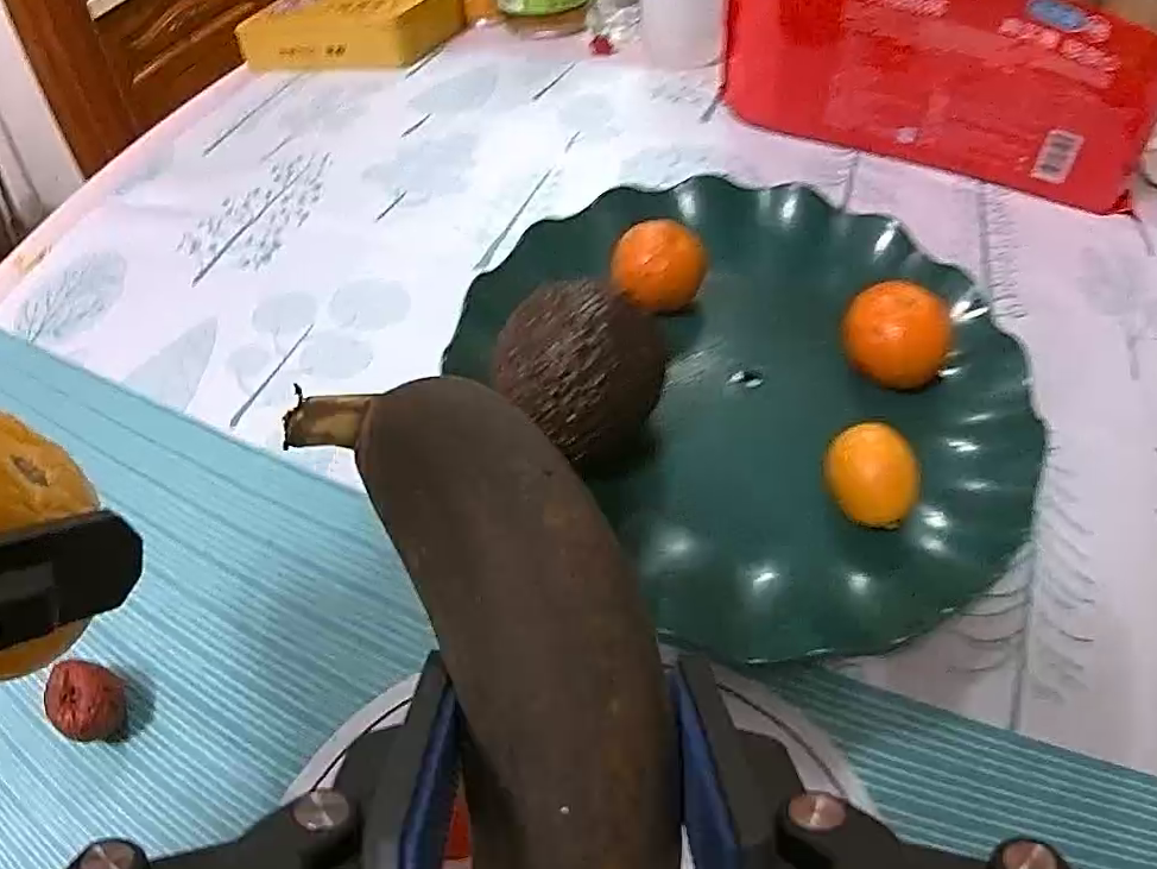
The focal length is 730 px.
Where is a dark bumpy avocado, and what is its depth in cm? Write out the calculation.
Position in the image: (579, 359)
Opposite edges: (522, 303), (645, 422)
Size in pixels = √((645 - 522)² + (422 - 303)²) = 171 px
Physical size ≈ 5.9 cm
Distance from the camera = focal length × physical size / size in pixels = 730 × 5.9 / 171 = 25.2 cm
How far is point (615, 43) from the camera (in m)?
0.49
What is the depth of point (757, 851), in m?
0.07
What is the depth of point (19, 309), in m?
0.38
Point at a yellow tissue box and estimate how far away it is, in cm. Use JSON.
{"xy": [341, 21], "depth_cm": 47.5}
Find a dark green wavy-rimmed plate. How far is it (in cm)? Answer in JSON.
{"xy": [751, 564], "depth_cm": 24.3}
